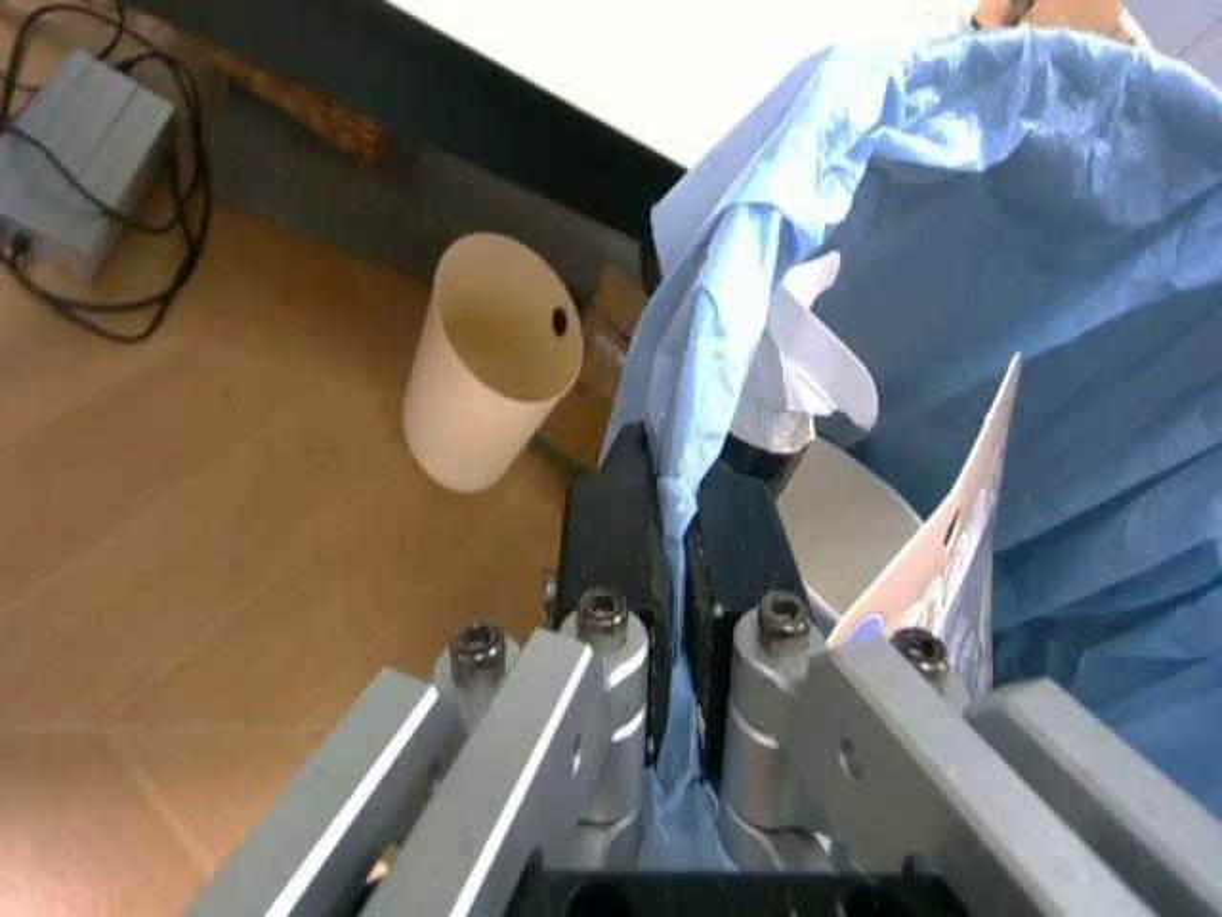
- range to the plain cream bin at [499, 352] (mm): 1026
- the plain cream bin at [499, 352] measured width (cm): 21.7
